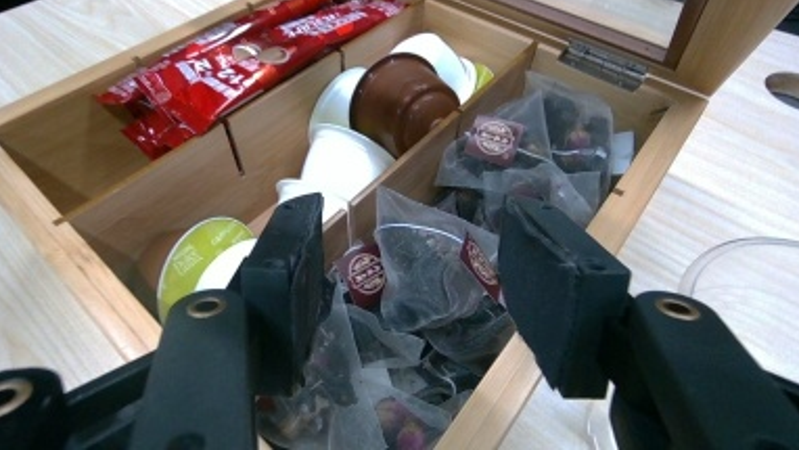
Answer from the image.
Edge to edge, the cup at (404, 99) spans 42 mm.
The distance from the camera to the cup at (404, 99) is 195 mm.
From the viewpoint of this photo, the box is 222 mm away.
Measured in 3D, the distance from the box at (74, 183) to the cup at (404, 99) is 166 mm.
